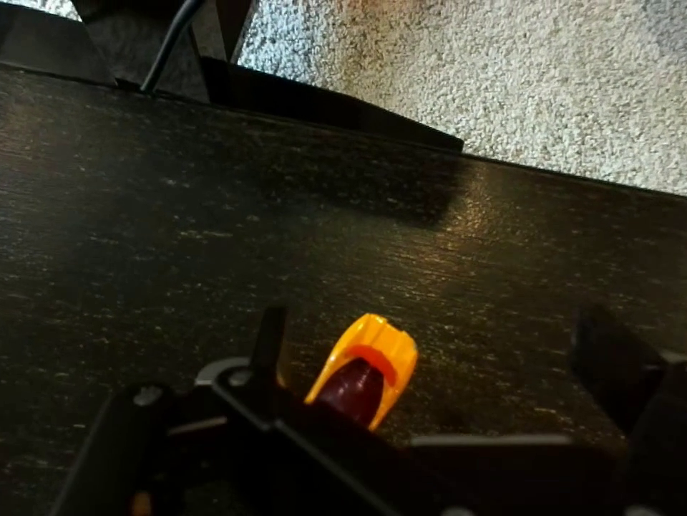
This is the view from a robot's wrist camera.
Quick check: how far is the counter at pixel (122, 237) from the spot at (144, 187)?
=> They're about 2.4 cm apart.
Quick check: how far is the spot at (589, 201) from the spot at (172, 158)?
=> They're about 19.2 cm apart.
Quick check: how far is the spot at (41, 257) from the spot at (461, 72)?
=> They're about 67.0 cm apart.
Quick check: how far is the spot at (600, 416) from the spot at (524, 82)?
=> They're about 63.8 cm apart.
Could you estimate how far the counter at pixel (122, 237) is from the camera?
=> Depth: 22.1 cm.
